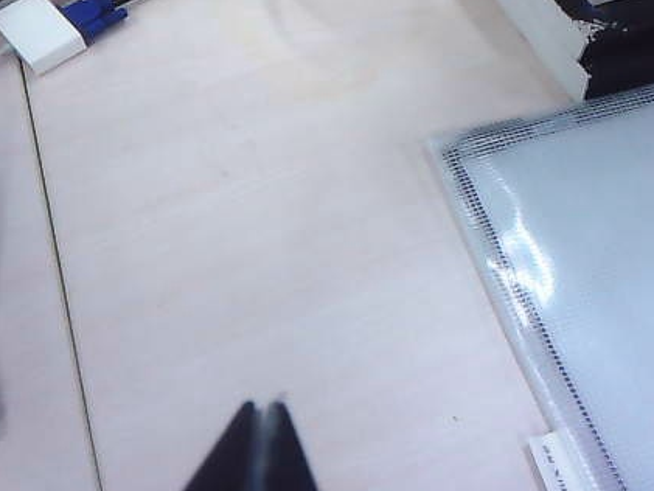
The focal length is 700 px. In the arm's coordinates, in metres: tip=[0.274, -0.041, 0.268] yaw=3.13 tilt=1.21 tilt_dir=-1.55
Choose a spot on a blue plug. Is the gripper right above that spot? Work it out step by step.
Blue plug: pixel (95, 14)
Spot straight below the gripper: below the image
Error right in the image ~ -0.172 m
Error up in the image ~ 0.345 m
Image right, in the arm's axes = (cos(yaw), sin(yaw)) = (cos(3.13), sin(3.13)) = (-1.000, 0.012)
Image up, in the arm's axes = (-sin(yaw), cos(yaw)) = (-0.012, -1.000)
Move = error right * image right + error up * image up = -0.172 * (-1.000, 0.012) + 0.345 * (-0.012, -1.000) = (0.168, -0.347) m
New position = tip + move = (0.274, -0.041) + (0.168, -0.347) = (0.442, -0.388) m
Length of the move = sqrt(0.168**2 + (-0.347)**2) = 0.386 m
Lined up (within 0.02 m)? 0.386 >= 0.02, so no
